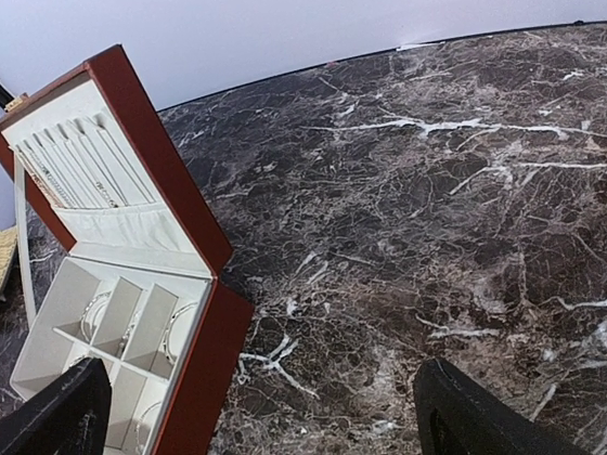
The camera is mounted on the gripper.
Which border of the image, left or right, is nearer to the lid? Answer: left
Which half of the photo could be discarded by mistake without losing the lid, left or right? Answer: right
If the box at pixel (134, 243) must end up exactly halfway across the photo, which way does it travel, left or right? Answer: right
